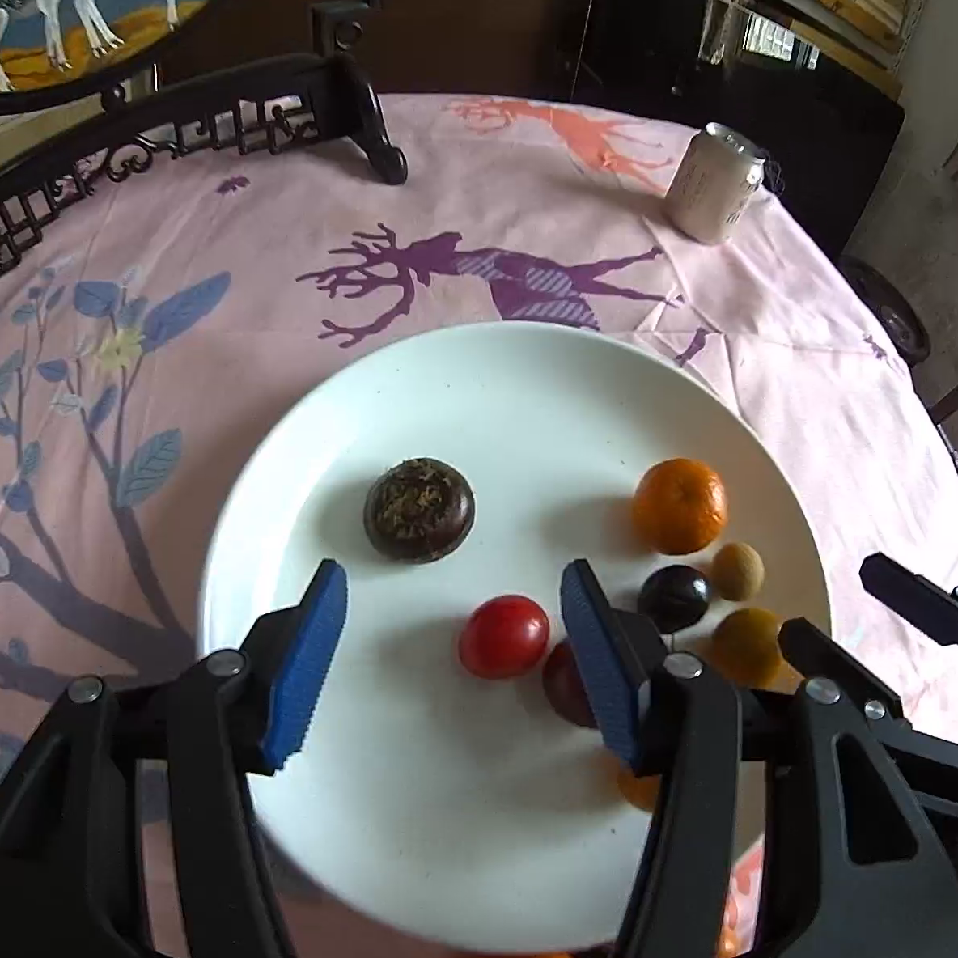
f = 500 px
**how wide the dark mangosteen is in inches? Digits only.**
1.6

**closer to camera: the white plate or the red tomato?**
red tomato

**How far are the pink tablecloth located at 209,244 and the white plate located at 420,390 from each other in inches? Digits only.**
7.5

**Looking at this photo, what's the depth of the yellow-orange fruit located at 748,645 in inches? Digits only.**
6.1

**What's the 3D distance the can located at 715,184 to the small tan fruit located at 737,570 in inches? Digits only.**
11.4

